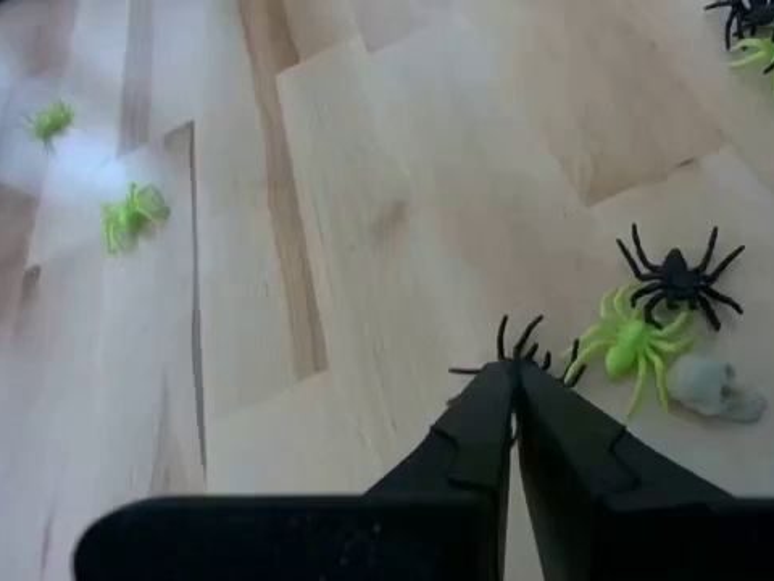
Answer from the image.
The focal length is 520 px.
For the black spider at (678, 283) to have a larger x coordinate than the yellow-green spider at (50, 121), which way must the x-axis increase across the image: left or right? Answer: Right
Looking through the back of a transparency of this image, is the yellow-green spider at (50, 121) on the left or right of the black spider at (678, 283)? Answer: Right
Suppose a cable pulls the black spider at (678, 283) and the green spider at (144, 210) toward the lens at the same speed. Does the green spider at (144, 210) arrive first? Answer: No
